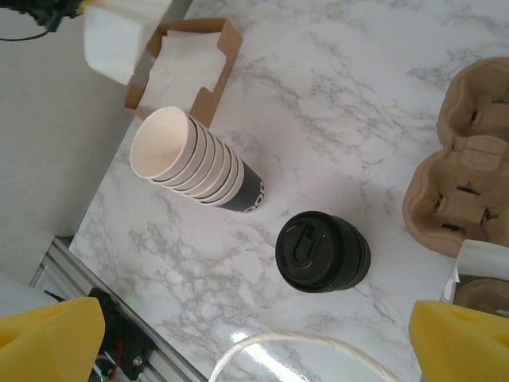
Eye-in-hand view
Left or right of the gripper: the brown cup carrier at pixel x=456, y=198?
right
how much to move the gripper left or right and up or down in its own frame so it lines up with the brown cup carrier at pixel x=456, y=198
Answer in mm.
right: 223, down: 78
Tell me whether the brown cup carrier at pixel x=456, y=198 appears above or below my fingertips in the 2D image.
above
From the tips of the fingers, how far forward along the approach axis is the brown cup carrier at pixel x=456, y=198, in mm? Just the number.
245
